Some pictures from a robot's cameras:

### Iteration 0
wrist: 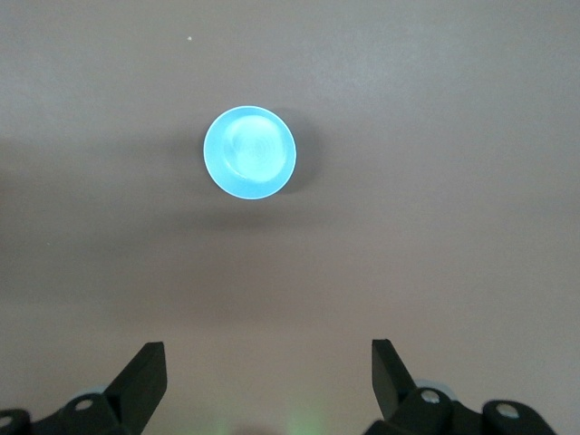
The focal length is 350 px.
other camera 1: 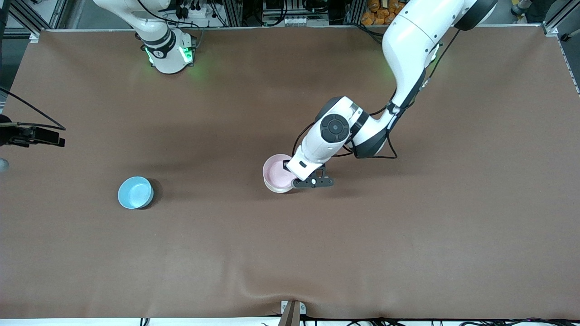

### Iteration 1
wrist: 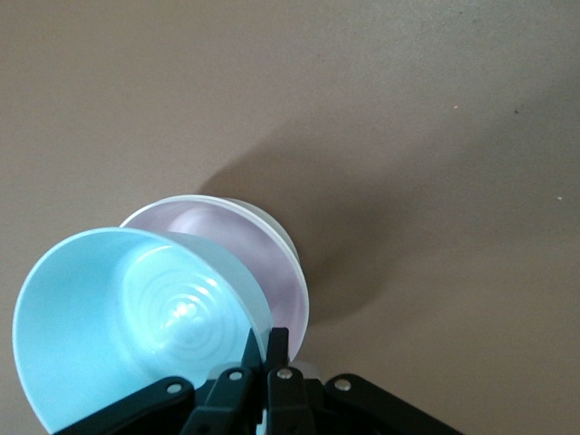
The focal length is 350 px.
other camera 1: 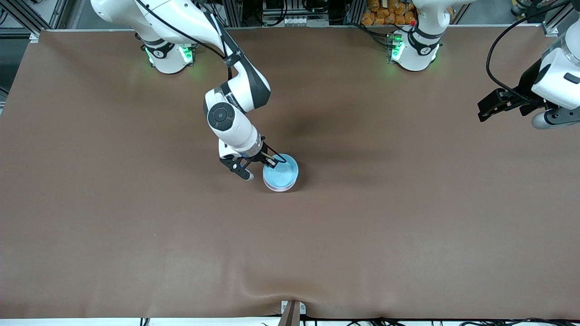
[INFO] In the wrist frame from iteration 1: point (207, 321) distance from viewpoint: 181 mm
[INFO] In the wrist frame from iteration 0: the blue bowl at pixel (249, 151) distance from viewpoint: 496 mm
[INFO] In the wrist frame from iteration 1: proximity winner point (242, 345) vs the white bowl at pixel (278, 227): Point (242, 345)
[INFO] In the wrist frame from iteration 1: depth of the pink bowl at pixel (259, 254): 209 mm
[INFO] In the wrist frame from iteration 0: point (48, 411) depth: 669 mm
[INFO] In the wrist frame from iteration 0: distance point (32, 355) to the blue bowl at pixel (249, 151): 546 mm
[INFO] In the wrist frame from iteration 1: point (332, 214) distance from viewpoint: 209 mm
